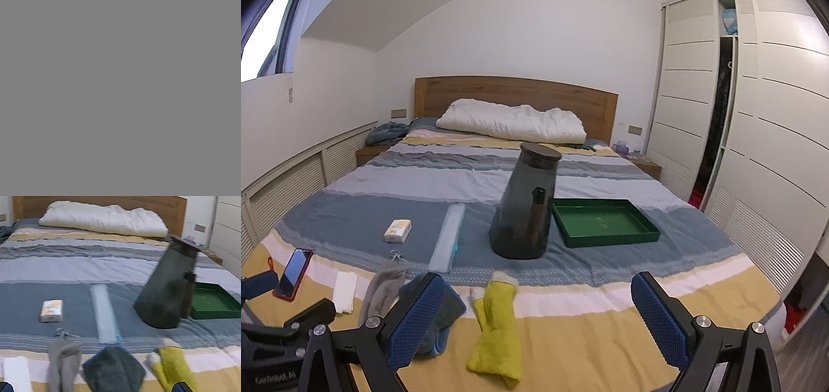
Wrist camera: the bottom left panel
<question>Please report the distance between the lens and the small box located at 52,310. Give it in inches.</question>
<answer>17.9 inches from the camera.</answer>
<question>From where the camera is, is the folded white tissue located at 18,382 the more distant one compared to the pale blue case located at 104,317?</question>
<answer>No.</answer>
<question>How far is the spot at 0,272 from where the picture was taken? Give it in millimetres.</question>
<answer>Close to 687 millimetres.</answer>
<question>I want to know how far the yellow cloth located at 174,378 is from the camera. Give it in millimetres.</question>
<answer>318 millimetres.</answer>
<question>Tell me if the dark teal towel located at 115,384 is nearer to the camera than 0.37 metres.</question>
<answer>Yes.</answer>
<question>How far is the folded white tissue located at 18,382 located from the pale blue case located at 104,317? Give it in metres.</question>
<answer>Estimated: 0.266 metres.</answer>
